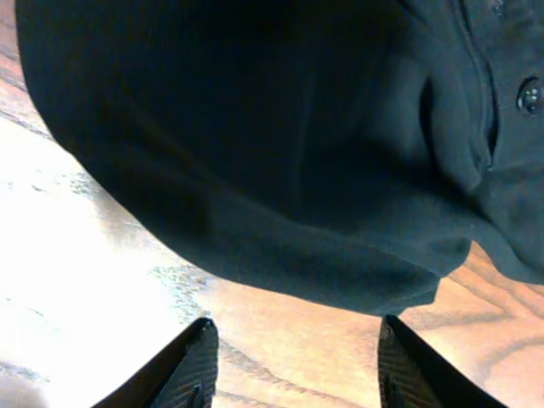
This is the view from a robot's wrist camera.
Of pixel (128, 317) and pixel (119, 68), the one farther from the camera is pixel (128, 317).
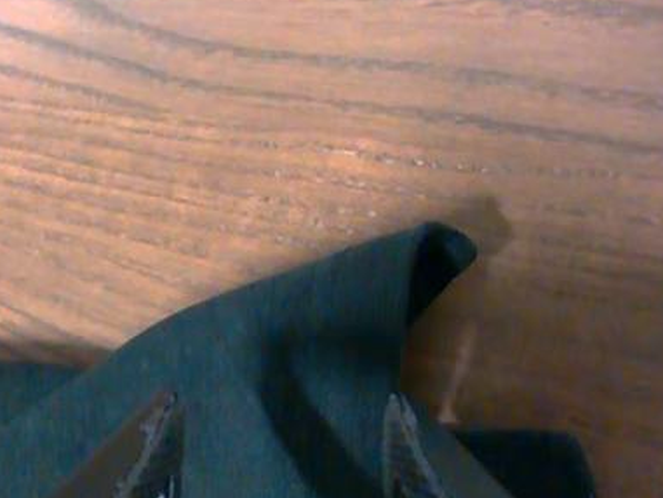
Of pixel (157, 18) and pixel (241, 340), the one farther from the camera is pixel (157, 18).
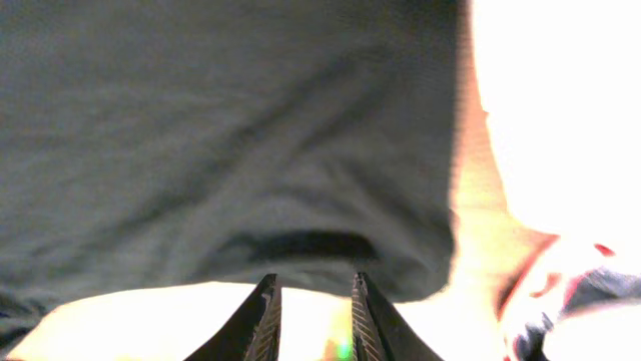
Of pixel (186, 260) and pixel (474, 25), the one farther from the camera is pixel (186, 260).
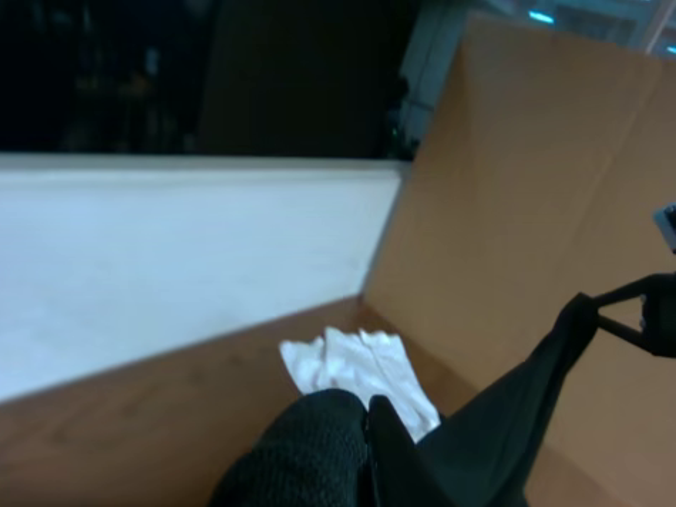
Of pixel (403, 83) and pixel (530, 288), the one farther from the camera is pixel (403, 83).
